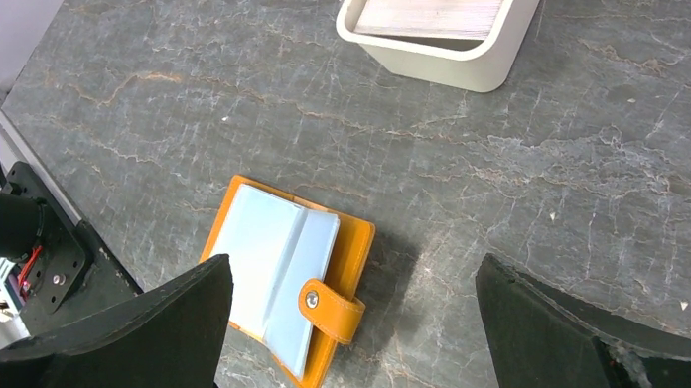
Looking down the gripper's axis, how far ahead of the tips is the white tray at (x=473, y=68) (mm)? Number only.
124
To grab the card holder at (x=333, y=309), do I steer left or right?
left
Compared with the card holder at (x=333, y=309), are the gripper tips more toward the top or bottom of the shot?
top
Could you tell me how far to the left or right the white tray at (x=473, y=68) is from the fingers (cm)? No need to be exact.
right by 6
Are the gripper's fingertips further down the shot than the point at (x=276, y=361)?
no
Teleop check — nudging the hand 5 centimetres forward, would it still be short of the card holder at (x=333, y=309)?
no
